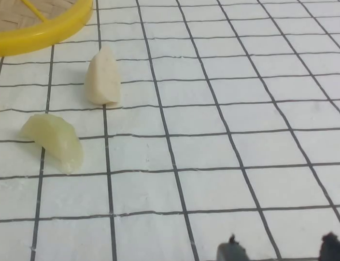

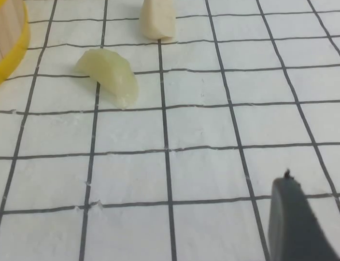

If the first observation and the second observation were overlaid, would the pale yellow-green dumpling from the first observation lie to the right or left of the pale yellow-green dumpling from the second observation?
left

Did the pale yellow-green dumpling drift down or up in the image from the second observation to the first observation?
down

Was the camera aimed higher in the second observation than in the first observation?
no

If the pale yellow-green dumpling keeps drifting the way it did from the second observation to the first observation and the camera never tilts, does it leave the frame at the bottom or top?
bottom

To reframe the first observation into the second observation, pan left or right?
left

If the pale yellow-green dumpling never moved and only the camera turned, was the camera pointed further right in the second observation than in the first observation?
no

